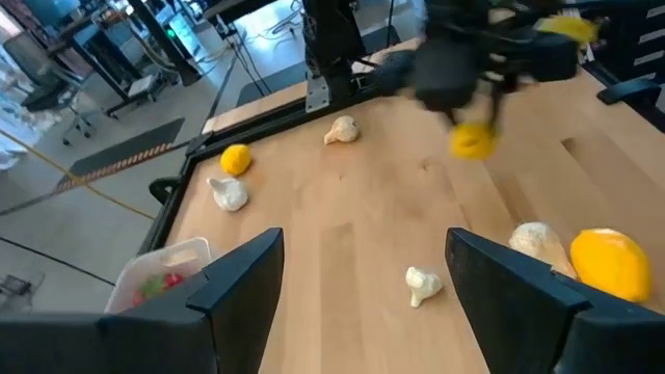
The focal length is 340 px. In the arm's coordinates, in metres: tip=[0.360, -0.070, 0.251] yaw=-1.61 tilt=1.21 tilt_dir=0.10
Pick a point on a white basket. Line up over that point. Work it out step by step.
White basket: at (183, 258)
Where the gripper would land: below the picture
Gap right in the picture ≈ -0.307 m
Gap up in the picture ≈ 0.210 m
Picture right, in the arm's axes = (cos(yaw), sin(yaw)) = (cos(-1.61), sin(-1.61)) = (-0.039, -0.999)
Picture up, in the arm's axes = (-sin(yaw), cos(yaw)) = (0.999, -0.039)
Move = gap right × picture right + gap up × picture up = -0.307 × (-0.039, -0.999) + 0.210 × (0.999, -0.039) = (0.222, 0.299) m
Target = tip + move = (0.360, -0.070) + (0.222, 0.299) = (0.582, 0.229) m
Length of the move = √(0.222² + 0.299²) = 0.372 m
Lined up before the move (within 0.02 m)? 0.372 ≥ 0.02, so no
